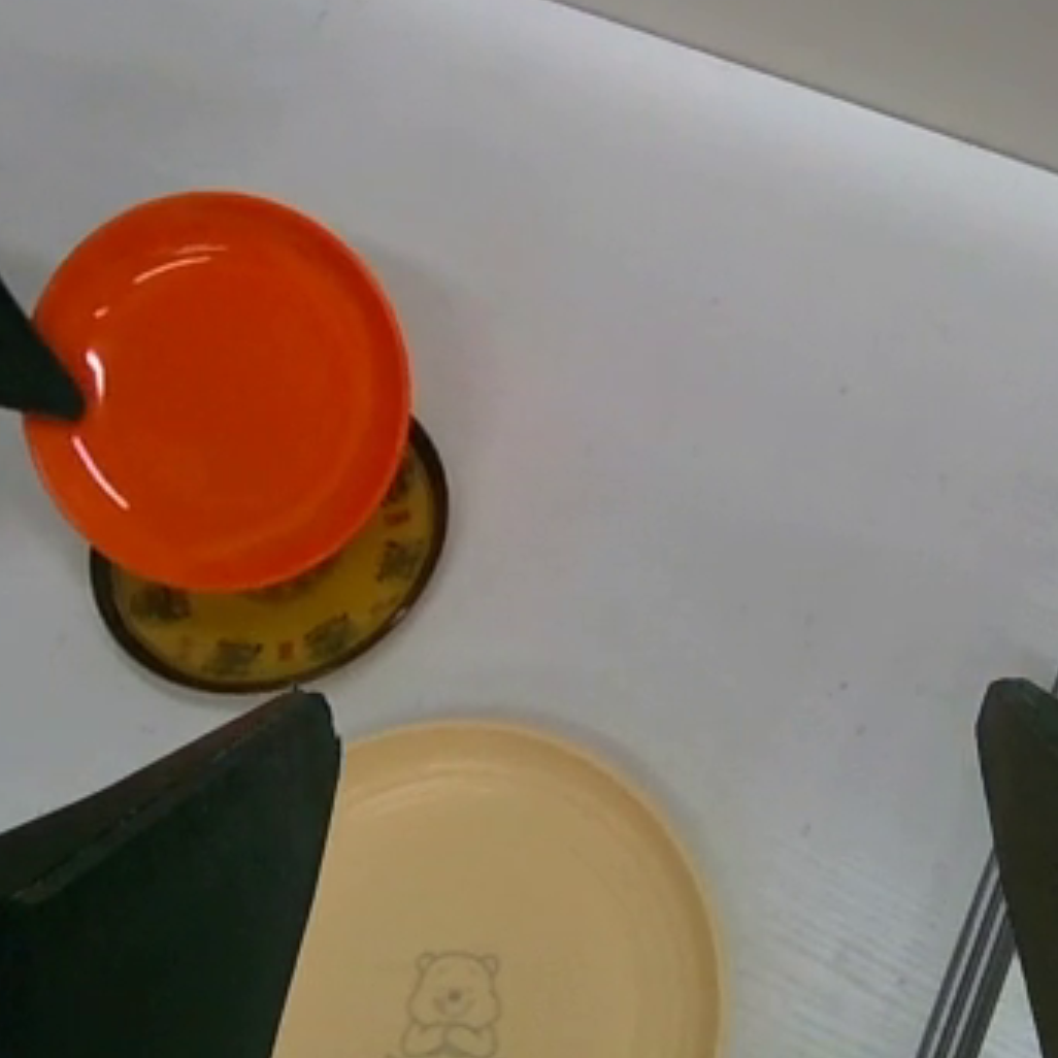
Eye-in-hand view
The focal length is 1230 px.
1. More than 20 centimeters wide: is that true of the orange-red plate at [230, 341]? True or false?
False
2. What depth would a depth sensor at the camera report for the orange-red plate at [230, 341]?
47.4 centimeters
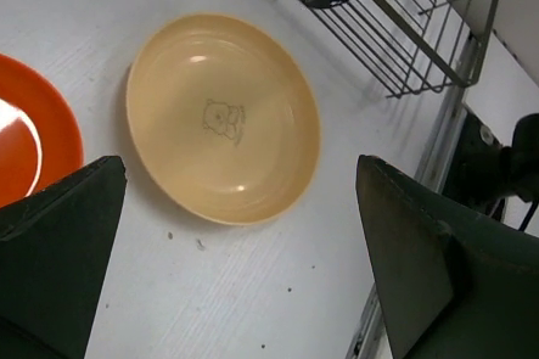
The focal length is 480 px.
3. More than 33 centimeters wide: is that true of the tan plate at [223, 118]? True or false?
False
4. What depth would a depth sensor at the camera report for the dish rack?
69.6 centimeters
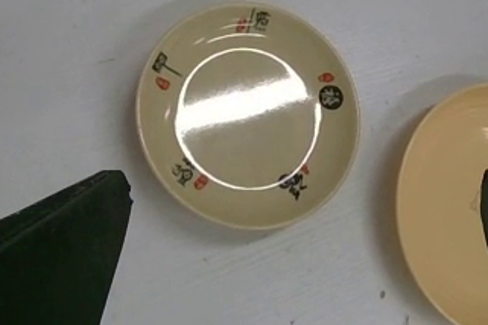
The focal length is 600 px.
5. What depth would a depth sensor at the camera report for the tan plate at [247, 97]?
40.3 centimeters
